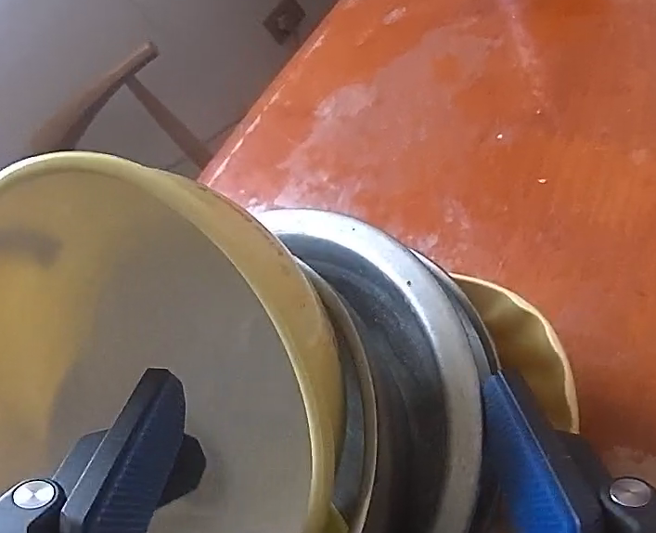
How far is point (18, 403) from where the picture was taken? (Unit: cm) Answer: ~14.4cm.
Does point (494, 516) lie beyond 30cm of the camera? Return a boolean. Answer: False
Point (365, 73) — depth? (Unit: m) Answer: ~0.364m.
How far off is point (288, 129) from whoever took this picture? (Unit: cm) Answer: ~37.4cm.
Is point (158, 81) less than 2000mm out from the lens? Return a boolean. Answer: True
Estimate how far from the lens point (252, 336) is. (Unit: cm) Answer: ~12.8cm.
